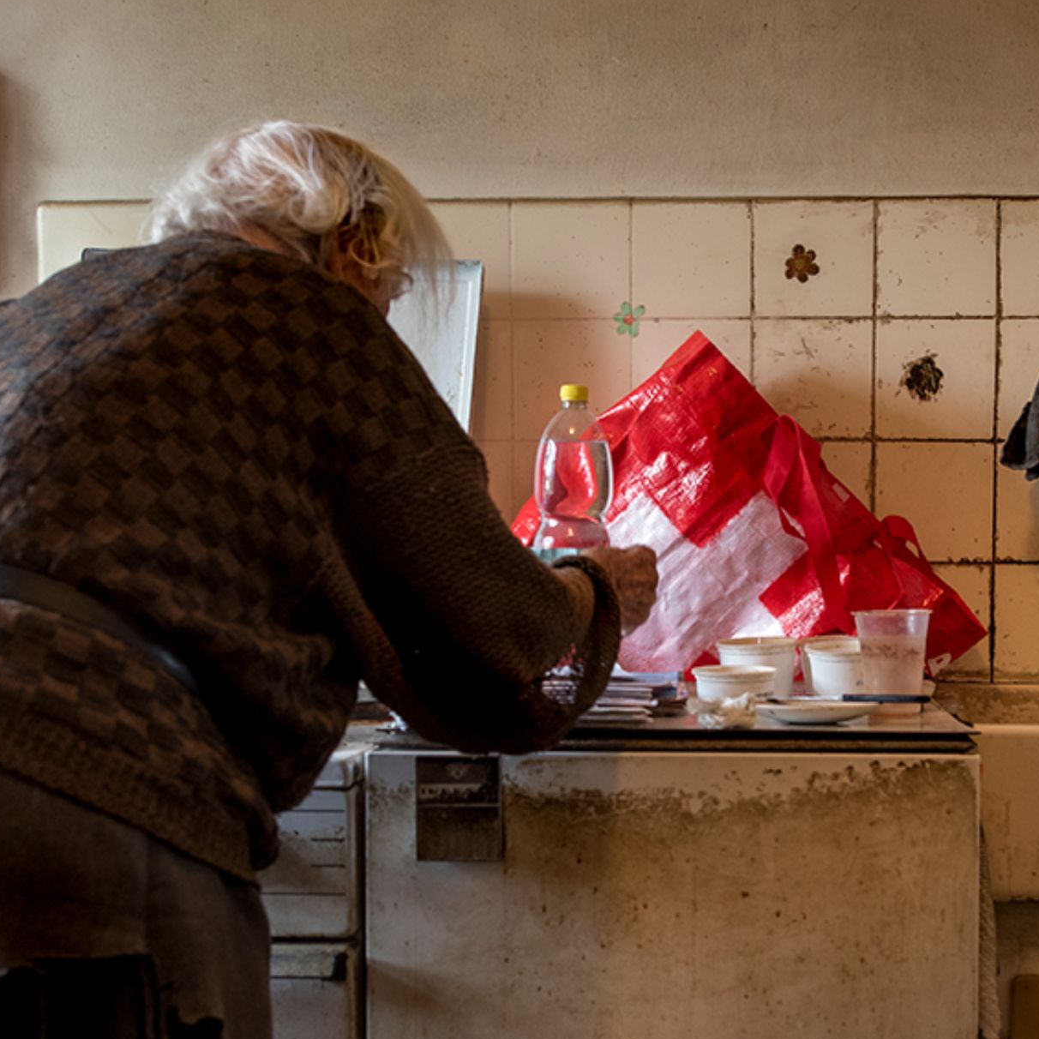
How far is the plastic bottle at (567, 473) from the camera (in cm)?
232.2
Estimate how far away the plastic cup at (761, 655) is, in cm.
196.7
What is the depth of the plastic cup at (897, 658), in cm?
193.3
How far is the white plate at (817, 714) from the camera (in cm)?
169.9
